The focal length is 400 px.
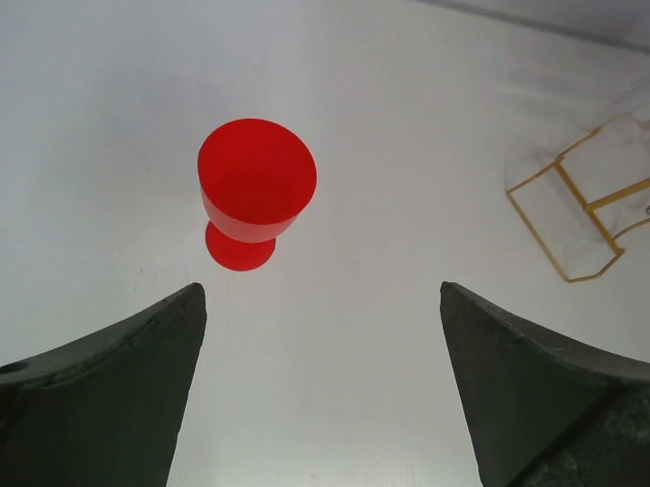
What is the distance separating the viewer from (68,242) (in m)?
0.382

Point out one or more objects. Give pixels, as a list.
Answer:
- red wine glass (256, 187)

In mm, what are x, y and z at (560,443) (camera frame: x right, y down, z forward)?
(44, 38, 74)

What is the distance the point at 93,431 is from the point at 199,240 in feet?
1.157

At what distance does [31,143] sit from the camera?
395mm

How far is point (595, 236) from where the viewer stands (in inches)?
22.55

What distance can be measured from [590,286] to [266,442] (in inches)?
18.79

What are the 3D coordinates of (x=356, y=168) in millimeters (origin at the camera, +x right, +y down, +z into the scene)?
(36, -93, 490)

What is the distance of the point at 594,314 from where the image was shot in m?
0.538

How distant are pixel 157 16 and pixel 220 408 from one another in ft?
1.480

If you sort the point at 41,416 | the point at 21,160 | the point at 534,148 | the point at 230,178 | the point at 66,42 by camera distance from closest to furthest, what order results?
the point at 41,416
the point at 230,178
the point at 21,160
the point at 66,42
the point at 534,148

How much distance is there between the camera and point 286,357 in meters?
0.411

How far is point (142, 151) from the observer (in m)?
0.423

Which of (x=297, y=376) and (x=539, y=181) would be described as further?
(x=539, y=181)

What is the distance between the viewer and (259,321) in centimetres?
41.3

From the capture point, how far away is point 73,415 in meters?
0.072

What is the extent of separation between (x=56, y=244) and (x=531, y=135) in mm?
627

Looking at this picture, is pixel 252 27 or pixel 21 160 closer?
pixel 21 160
